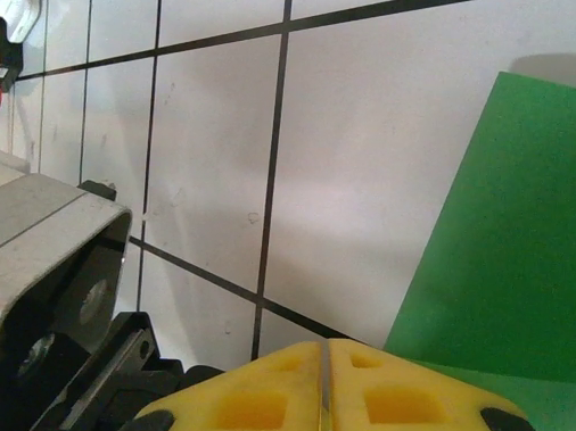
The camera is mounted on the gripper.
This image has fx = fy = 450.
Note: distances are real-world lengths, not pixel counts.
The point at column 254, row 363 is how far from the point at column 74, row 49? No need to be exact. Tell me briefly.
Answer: approx 32 centimeters
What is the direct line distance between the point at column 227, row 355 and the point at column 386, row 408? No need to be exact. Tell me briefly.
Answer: ~13 centimeters
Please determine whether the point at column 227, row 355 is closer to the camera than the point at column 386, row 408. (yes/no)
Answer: No
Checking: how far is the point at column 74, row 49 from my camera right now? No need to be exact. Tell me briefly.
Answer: 32 centimeters.
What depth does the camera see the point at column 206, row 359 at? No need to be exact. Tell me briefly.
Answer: Around 20 centimeters.
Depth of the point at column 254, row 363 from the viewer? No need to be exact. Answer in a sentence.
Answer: I'd say 8 centimeters.
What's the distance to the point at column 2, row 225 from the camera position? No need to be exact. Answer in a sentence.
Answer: That's 8 centimeters.
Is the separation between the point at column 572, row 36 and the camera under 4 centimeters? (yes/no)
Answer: No
